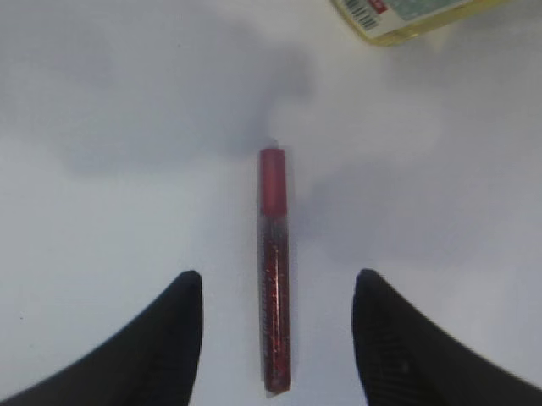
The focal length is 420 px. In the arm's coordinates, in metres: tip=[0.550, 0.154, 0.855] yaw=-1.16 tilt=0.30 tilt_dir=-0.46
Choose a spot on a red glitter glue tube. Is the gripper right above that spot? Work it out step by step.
Red glitter glue tube: at (273, 271)
Going straight down, the gripper lands at: (234, 221)
Error right in the image ≈ 0.017 m
Error up in the image ≈ -0.023 m
Image right, in the arm's axes = (cos(yaw), sin(yaw)) = (cos(-1.16), sin(-1.16)) = (0.399, -0.917)
Image up, in the arm's axes = (-sin(yaw), cos(yaw)) = (0.917, 0.399)
Move = error right × image right + error up × image up = 0.017 × (0.399, -0.917) + (-0.023) × (0.917, 0.399) = (-0.014, -0.025) m
Goal = tip + move = (0.550, 0.154) + (-0.014, -0.025) = (0.536, 0.129) m
Distance to move = √((-0.014)² + (-0.025)²) = 0.029 m
Lined up (within 0.02 m)? 0.029 ≥ 0.02, so no
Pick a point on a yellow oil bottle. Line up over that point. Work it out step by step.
Yellow oil bottle: at (406, 13)
Going straight down, the gripper lands at: (234, 221)
Error right in the image ≈ 0.070 m
Error up in the image ≈ 0.095 m
Image right, in the arm's axes = (cos(yaw), sin(yaw)) = (cos(-1.16), sin(-1.16)) = (0.399, -0.917)
Image up, in the arm's axes = (-sin(yaw), cos(yaw)) = (0.917, 0.399)
Move = error right × image right + error up × image up = 0.070 × (0.399, -0.917) + 0.095 × (0.917, 0.399) = (0.115, -0.026) m
Goal = tip + move = (0.550, 0.154) + (0.115, -0.026) = (0.665, 0.128) m
Distance to move = √(0.115² + (-0.026)²) = 0.118 m
Lined up to begin with (within 0.02 m)? 0.118 ≥ 0.02, so no
